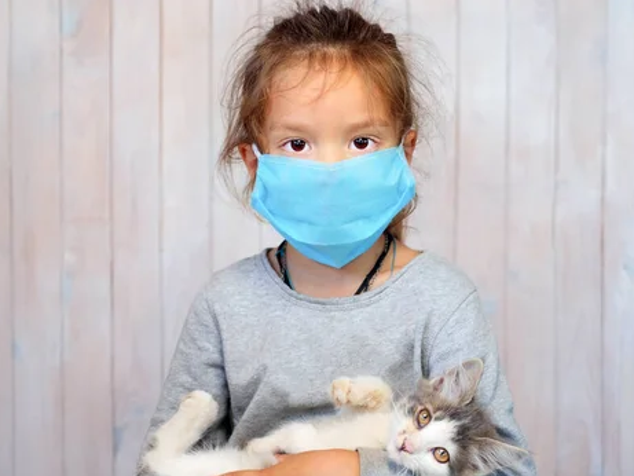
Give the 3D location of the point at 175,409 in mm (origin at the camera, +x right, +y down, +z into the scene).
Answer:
(-253, 305, 1729)

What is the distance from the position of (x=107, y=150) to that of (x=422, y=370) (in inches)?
51.2

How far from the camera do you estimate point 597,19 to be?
8.34 feet

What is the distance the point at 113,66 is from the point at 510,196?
1123 mm

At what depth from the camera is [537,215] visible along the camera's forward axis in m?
2.57

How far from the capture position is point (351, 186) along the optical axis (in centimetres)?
161

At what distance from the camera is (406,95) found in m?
1.72

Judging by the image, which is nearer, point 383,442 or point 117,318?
point 383,442

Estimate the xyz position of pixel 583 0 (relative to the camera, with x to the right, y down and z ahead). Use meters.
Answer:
(0.71, -0.63, 2.54)

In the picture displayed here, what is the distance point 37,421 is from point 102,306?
0.37m

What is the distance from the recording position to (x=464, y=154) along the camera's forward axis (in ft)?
8.43

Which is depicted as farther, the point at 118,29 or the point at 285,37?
the point at 118,29

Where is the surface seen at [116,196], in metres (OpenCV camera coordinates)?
(-0.54, -0.11, 2.61)

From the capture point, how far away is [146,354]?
104 inches

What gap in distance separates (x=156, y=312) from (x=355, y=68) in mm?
1211

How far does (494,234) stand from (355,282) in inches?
37.6

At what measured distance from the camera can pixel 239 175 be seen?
2610 mm

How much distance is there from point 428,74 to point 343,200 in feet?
3.16

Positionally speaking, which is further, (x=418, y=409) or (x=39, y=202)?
(x=39, y=202)

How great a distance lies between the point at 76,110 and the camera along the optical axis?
8.54 ft

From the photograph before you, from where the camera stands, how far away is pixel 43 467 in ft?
8.81
